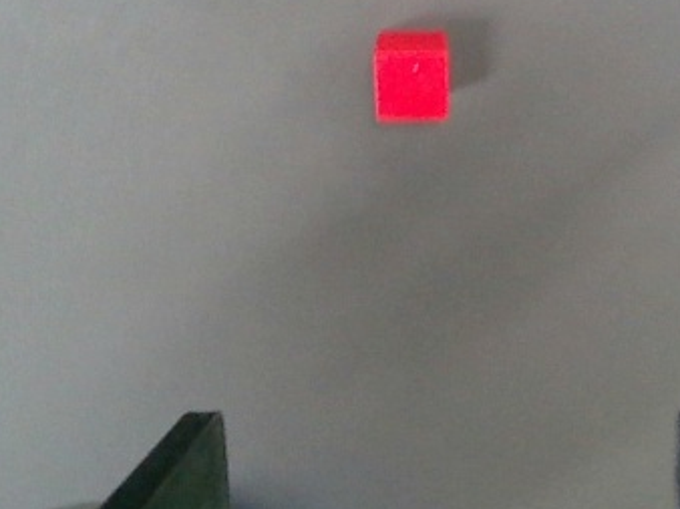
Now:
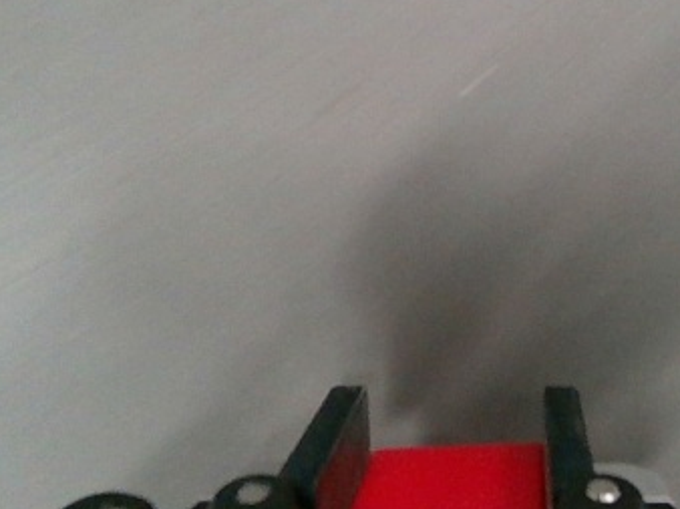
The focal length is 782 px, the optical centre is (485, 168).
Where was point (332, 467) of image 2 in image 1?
on the gripper
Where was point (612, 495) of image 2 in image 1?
on the gripper
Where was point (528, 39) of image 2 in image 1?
out of view
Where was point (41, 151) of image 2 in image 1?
out of view
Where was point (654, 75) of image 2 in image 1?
out of view
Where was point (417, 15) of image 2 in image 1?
out of view
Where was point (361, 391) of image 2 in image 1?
on the gripper
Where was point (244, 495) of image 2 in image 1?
on the gripper
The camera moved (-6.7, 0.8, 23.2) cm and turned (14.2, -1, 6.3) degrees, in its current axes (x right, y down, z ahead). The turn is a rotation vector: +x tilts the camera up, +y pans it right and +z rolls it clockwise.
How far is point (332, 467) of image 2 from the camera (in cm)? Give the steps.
In image 1: it moves with the camera, so can't triangulate
Depth by eye: about 13.1 cm
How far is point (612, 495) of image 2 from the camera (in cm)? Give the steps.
In image 1: it moves with the camera, so can't triangulate
Depth by eye: about 11.4 cm
